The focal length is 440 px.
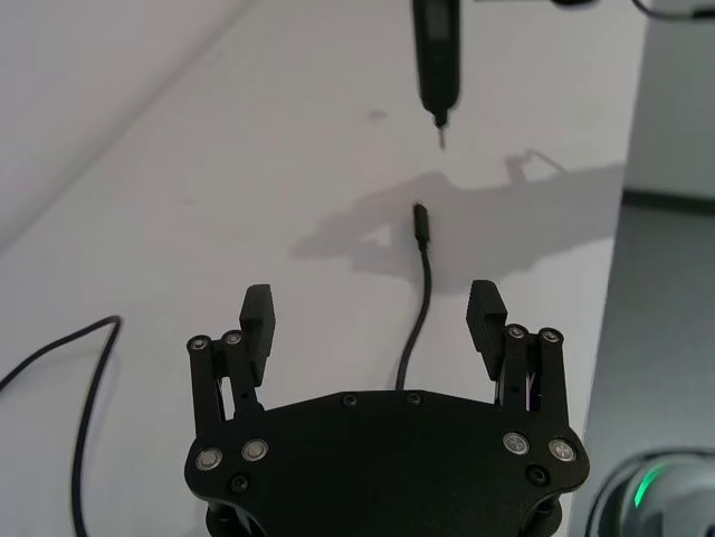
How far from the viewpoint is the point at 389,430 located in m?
0.115

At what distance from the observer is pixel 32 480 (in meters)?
0.293

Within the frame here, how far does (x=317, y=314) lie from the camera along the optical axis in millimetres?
340

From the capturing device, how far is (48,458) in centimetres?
30.2

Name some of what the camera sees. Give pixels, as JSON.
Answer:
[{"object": "cable", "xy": [426, 301]}]

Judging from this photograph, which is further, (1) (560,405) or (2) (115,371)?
(2) (115,371)

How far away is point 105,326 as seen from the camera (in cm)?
36.6

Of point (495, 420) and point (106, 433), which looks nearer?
point (495, 420)

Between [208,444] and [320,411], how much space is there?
1.18 inches

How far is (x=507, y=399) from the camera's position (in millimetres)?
139

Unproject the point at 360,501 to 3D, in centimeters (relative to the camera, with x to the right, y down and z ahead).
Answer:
(0.1, 5.3, 10.0)

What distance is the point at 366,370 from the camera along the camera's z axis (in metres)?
0.307

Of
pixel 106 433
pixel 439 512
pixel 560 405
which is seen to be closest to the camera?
pixel 439 512

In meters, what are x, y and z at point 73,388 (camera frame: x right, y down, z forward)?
(-0.218, 0.091, 0.335)

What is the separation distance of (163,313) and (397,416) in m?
0.297

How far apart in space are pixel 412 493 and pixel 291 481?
0.095ft

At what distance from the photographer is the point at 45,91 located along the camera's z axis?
0.431 metres

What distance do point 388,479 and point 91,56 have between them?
54.3 centimetres
